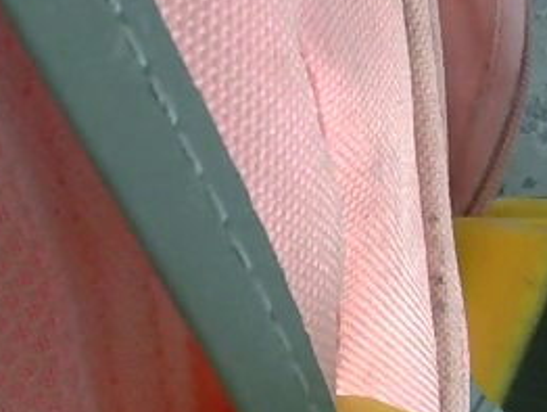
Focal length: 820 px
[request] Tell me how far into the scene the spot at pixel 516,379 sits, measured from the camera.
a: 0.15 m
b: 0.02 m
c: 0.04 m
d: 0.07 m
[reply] a
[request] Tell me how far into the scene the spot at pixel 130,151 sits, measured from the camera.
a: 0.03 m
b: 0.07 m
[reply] b
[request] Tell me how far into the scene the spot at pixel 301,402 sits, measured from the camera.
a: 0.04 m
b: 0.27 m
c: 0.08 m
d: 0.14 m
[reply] c
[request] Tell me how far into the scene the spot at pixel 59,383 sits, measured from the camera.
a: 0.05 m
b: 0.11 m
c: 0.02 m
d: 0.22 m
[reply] b
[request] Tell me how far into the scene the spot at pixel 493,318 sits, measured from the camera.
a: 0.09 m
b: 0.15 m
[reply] b
